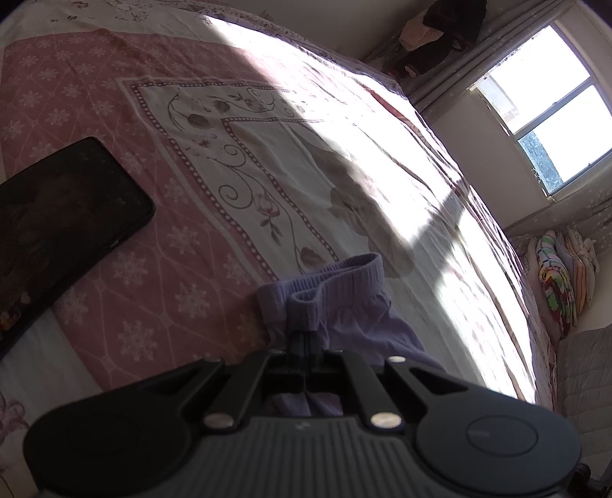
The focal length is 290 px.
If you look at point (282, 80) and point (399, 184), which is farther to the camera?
point (399, 184)

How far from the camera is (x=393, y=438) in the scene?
5.2 centimetres

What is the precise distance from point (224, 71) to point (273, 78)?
10.2 centimetres

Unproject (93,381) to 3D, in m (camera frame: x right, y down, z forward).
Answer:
(-0.092, 0.049, 0.094)

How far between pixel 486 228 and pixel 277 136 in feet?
3.40

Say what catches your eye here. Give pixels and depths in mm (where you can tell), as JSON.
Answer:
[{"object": "lilac trousers", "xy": [336, 299], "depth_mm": 182}, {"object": "bedspread", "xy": [229, 126], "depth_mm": 234}, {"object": "bright window", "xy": [543, 115]}, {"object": "dark phone", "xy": [57, 215]}]

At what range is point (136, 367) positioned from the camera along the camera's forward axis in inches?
4.36

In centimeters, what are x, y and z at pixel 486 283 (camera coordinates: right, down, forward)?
(43.0, 3.1, 56.8)

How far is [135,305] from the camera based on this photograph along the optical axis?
0.12m

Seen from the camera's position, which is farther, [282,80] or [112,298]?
[282,80]

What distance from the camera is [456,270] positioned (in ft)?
1.49

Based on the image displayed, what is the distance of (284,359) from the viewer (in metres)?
0.10

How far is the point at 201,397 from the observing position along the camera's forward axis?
7.1 centimetres

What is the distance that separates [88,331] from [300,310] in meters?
0.11

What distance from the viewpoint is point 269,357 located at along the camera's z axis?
0.10 meters

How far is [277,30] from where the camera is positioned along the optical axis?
21.82 inches

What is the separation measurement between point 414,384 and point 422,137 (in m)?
1.09

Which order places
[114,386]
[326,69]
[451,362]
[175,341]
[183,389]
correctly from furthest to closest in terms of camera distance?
[326,69] → [451,362] → [175,341] → [114,386] → [183,389]
